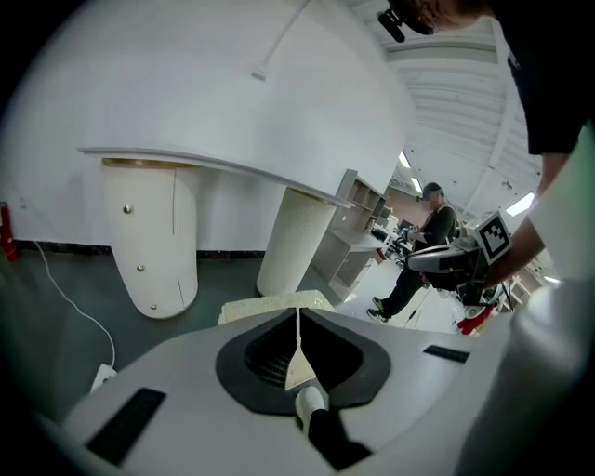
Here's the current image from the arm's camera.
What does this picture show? It is a fisheye view of an indoor workspace with white furniture on a dark green floor and people standing on the right.
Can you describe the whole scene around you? I'm in a bright room with white walls, a dark green floor and a long white surface resting on two rounded pale supports. On the right, a person in dark clothes stands near desks and shelves, and another person is close by with a device carrying a black-and-white square marker. A white cable runs along the floor on the left.
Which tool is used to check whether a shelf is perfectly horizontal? A spirit level
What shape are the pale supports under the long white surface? Rounded, like upright cylinders
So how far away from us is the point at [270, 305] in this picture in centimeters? 38.6
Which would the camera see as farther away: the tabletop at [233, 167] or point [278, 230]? point [278, 230]
